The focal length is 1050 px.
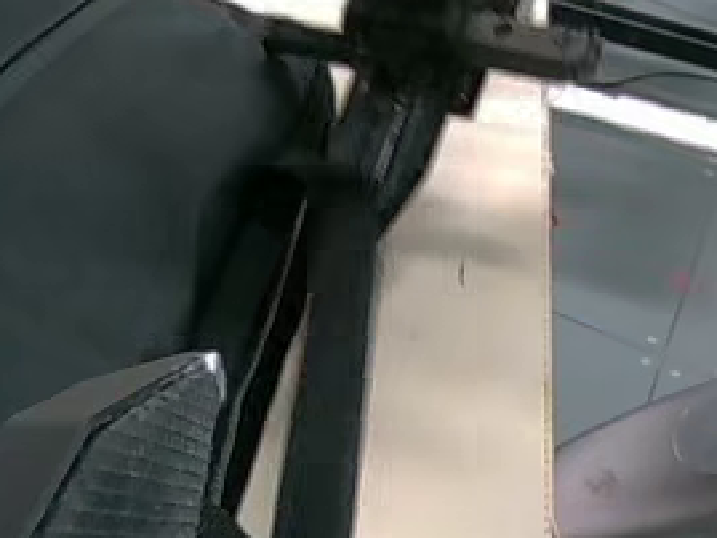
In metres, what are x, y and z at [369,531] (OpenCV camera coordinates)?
(0.003, 0.072, 0.288)

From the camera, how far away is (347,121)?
0.354 metres

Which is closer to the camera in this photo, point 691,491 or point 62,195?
point 62,195

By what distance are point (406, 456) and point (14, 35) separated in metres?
0.194

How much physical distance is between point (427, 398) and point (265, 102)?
0.373 ft

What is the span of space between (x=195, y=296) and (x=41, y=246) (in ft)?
0.143

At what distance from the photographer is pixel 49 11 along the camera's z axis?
1.249ft

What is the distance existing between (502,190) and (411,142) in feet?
0.182

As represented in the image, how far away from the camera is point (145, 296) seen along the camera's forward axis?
297 millimetres

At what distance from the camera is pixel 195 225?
321 mm

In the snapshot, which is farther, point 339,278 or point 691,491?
point 691,491

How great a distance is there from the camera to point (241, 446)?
306 millimetres

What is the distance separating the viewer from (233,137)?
0.344 metres

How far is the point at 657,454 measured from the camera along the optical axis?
545mm

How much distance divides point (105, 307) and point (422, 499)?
101 mm

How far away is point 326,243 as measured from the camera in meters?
0.329

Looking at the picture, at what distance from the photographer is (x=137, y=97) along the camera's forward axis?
1.130ft

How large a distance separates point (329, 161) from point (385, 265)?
42 millimetres

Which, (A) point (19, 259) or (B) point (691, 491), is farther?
(B) point (691, 491)

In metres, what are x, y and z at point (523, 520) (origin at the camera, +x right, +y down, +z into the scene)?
(0.047, 0.071, 0.294)

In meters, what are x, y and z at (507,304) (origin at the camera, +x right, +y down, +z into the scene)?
(0.050, 0.012, 0.353)
